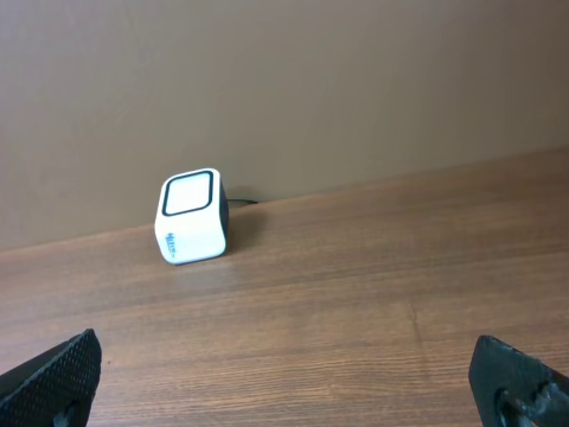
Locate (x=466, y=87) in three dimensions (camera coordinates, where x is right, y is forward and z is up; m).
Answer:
(0.259, 0.542, 0.179)

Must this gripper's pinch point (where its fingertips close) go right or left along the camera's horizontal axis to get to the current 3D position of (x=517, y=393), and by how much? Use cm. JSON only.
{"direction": "right", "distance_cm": 4.6}

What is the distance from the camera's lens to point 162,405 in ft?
1.041

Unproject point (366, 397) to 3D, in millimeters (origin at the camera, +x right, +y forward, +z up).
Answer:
(61, 282, -136)

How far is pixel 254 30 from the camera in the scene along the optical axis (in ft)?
1.712

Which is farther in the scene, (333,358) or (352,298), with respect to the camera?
(352,298)

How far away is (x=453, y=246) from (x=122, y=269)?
0.433 metres

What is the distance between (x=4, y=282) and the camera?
23.49 inches

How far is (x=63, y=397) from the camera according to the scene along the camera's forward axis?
8.0 cm

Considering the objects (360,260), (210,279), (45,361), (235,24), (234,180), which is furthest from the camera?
(234,180)

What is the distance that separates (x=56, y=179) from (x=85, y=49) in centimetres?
22.8

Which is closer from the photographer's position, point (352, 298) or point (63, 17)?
point (352, 298)

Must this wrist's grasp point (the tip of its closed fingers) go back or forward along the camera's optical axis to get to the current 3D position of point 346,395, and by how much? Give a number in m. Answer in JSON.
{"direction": "forward", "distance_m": 0.193}

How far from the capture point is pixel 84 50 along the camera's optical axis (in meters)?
0.545

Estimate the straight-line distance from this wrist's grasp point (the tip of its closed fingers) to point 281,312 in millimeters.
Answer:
301

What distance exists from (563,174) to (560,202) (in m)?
0.079

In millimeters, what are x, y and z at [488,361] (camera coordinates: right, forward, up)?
(47, 87, -34)

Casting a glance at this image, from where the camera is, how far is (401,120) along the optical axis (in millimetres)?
570

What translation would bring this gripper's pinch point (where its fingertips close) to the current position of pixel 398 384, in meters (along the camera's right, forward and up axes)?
(0.085, 0.190, -0.093)

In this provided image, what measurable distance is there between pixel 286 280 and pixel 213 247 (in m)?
0.123

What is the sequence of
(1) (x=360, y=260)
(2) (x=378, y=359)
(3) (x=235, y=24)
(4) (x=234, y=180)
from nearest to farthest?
1. (2) (x=378, y=359)
2. (1) (x=360, y=260)
3. (3) (x=235, y=24)
4. (4) (x=234, y=180)

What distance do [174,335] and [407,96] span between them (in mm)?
441

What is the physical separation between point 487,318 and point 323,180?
34.9cm

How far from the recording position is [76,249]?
64.3cm

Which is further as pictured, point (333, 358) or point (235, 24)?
point (235, 24)

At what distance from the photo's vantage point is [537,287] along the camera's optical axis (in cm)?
33.9

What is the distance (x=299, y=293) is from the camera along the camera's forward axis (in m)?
0.407
